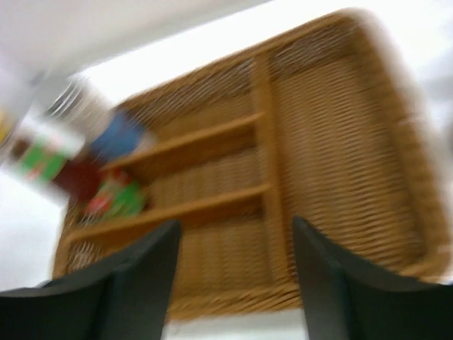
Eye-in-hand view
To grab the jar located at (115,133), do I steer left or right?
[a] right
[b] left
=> b
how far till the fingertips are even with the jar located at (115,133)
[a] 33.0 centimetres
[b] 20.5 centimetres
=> b
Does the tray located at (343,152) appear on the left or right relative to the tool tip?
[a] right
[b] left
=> a
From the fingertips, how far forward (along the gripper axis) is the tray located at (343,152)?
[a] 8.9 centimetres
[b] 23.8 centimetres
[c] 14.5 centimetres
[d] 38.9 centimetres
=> c
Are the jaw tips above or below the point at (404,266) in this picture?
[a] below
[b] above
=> b
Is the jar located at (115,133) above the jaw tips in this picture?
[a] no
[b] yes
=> b
